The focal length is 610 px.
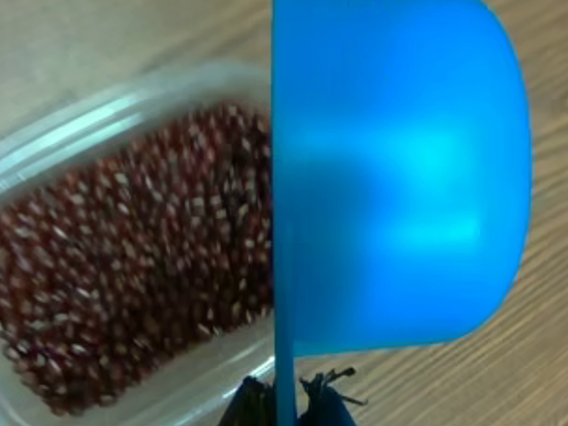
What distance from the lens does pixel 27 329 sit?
234 millimetres

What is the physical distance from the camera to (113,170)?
0.825 feet

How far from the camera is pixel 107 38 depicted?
285mm

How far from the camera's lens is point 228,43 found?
299 mm

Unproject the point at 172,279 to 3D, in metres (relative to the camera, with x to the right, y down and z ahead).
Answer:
(-0.047, 0.028, 0.259)

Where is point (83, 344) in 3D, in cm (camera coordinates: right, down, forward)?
(-7.9, 5.2, 24.4)

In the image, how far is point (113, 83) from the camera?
286 mm

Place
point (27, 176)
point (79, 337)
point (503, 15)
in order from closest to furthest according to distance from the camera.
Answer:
1. point (27, 176)
2. point (79, 337)
3. point (503, 15)

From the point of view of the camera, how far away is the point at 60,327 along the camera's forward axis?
0.240 m

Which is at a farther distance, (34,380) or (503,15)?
(503,15)

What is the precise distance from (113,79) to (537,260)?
252 millimetres

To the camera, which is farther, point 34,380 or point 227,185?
point 227,185

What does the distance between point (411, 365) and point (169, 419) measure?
15.2 centimetres

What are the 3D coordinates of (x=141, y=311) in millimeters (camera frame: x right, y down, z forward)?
(-59, 40, 254)

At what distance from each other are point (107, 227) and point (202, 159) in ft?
0.156

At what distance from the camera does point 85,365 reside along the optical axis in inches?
9.55

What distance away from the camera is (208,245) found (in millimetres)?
261

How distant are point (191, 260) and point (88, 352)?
0.054 meters

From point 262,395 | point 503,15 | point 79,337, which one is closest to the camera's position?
point 262,395

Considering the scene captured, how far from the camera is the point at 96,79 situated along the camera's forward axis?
0.284m

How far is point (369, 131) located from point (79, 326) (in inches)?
7.22

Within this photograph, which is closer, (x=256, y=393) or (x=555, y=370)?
(x=256, y=393)

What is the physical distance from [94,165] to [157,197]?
1.13 inches
